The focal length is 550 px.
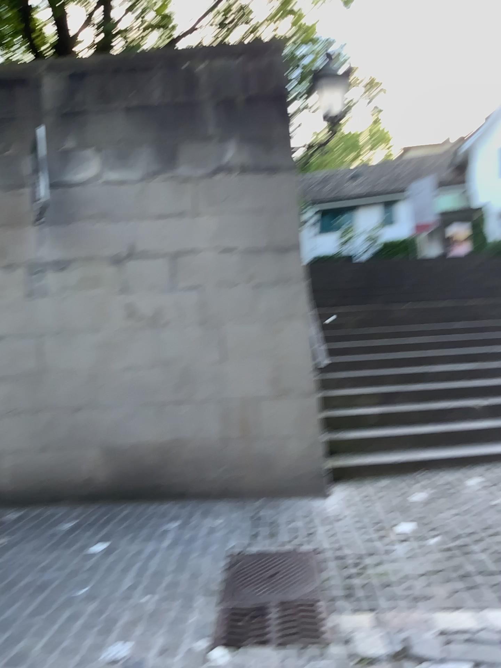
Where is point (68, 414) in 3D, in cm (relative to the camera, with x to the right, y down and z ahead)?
(-139, 67, 424)

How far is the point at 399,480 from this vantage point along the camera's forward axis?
4387 millimetres

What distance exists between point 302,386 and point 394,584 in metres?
1.66

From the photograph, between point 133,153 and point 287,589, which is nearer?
point 287,589

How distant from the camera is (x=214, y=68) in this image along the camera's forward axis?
4277 mm

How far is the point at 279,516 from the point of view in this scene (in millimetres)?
3770

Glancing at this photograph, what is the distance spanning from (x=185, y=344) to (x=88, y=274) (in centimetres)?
93

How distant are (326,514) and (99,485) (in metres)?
1.72

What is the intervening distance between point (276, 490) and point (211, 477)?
50 centimetres

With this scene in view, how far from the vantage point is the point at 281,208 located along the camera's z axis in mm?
4234

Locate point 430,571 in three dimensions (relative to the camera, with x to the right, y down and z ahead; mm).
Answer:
(945, 1278, 2893)

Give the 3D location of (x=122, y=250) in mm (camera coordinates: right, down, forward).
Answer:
(-978, -588, 4277)

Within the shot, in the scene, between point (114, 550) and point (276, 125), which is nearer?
point (114, 550)

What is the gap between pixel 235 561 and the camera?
3.14 m

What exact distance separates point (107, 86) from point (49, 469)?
300 centimetres

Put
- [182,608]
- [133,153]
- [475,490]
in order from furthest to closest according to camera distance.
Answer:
[133,153]
[475,490]
[182,608]

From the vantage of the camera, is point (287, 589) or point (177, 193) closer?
point (287, 589)

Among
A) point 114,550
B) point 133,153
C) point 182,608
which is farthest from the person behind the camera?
point 133,153

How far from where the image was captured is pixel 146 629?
2488 millimetres

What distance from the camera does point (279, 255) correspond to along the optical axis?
4.22 meters

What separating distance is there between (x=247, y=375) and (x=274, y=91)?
7.20ft

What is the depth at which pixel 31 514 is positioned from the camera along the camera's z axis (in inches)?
160

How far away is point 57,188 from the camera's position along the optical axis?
14.2ft
